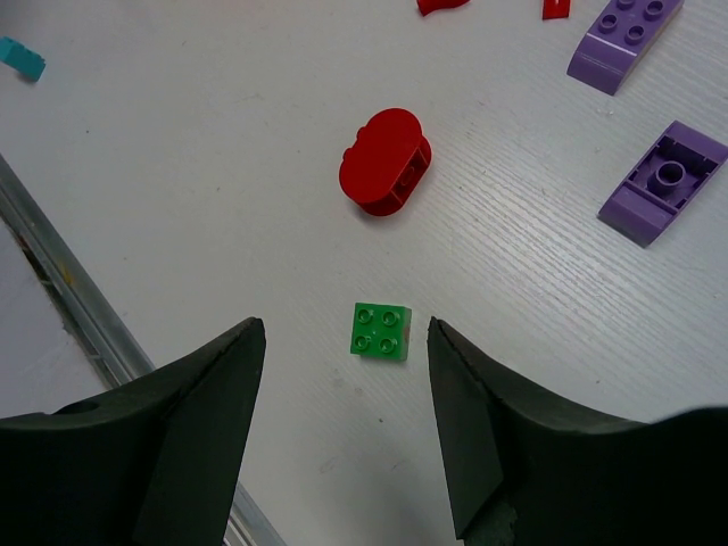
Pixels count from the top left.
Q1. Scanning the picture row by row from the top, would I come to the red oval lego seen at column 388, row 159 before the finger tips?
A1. yes

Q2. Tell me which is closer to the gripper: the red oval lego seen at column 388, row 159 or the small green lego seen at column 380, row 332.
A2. the small green lego

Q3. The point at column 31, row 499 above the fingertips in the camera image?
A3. no

